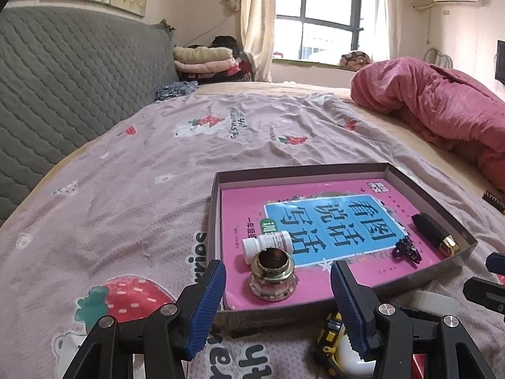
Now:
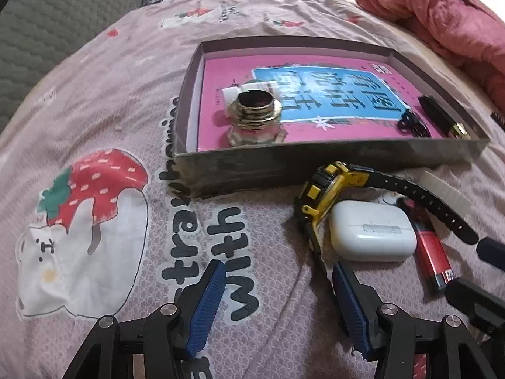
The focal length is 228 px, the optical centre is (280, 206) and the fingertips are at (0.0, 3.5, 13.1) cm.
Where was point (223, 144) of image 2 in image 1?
[246, 292]
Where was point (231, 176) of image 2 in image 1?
[255, 323]
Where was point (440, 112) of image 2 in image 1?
[431, 228]
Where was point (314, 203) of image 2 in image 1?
[331, 344]
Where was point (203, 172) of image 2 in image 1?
[233, 322]
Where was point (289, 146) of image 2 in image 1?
[303, 304]
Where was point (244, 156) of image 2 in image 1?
[266, 313]
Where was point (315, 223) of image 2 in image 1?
[333, 356]
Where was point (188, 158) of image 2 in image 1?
[221, 313]
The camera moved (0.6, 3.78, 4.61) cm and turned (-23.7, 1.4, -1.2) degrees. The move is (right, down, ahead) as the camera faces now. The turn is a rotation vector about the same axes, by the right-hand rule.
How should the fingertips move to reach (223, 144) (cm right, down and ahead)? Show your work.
Match in image 1: (246, 292)
Lens distortion: too large to triangulate
Depth ~ 16.3 cm
Right of the camera ~ -4.3 cm
Down from the camera ~ -4.6 cm
From the fingertips = (right, down, depth) - fingertips = (-4.3, -4.6, 16.3) - (0.0, 3.5, 13.1) = (-4.3, -8.1, 3.2) cm
Would the fingertips close on that exact spot? no
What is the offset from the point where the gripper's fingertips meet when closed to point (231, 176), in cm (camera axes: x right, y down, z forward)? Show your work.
Match in image 1: (255, 323)
Lens distortion: too large to triangulate
Depth ~ 13.9 cm
Right of the camera = (x - centre x) * depth / focal length = (231 - 280) * 13.9 / 228 = -3.0 cm
Down from the camera = (y - centre y) * depth / focal length = (176 - 206) * 13.9 / 228 = -1.8 cm
From the fingertips = (right, down, depth) - fingertips = (-3.0, -1.8, 13.9) - (0.0, 3.5, 13.1) = (-3.0, -5.3, 0.8) cm
Would the fingertips close on that exact spot? no
